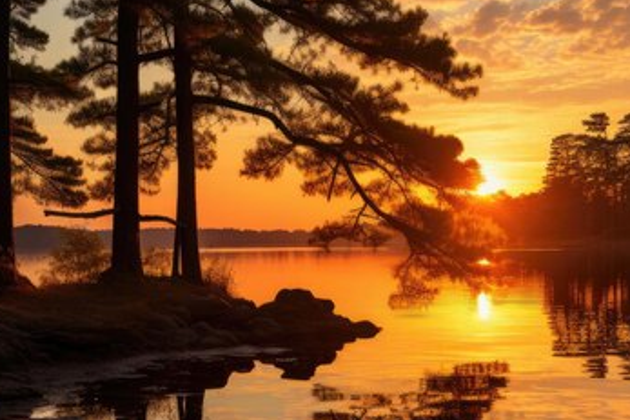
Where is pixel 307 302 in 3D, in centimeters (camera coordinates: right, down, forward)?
(-22, 298, 2581)

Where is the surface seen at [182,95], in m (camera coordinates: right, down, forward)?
(-3.93, -3.38, 24.76)

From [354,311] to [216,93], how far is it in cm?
1115

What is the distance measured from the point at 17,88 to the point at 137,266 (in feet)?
21.7

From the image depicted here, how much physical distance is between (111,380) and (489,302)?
24148mm

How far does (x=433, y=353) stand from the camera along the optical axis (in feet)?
65.3

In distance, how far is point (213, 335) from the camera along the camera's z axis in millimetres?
20289

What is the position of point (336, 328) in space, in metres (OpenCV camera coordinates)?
(0.66, 3.57, 24.21)

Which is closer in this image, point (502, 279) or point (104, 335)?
point (104, 335)

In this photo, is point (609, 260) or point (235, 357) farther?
point (609, 260)

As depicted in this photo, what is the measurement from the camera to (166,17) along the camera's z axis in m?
21.4

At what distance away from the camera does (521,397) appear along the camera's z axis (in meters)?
13.4

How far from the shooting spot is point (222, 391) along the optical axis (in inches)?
547

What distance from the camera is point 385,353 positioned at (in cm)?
2005

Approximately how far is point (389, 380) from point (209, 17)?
1101cm

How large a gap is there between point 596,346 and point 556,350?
112 centimetres

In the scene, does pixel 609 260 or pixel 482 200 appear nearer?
pixel 482 200

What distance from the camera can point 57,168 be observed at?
2815cm

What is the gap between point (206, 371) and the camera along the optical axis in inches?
633

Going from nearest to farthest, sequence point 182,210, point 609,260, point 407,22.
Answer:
point 407,22 < point 182,210 < point 609,260

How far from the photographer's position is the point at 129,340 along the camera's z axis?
17.9 meters

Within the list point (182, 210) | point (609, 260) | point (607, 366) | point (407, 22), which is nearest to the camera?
point (607, 366)

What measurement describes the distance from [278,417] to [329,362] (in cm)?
638
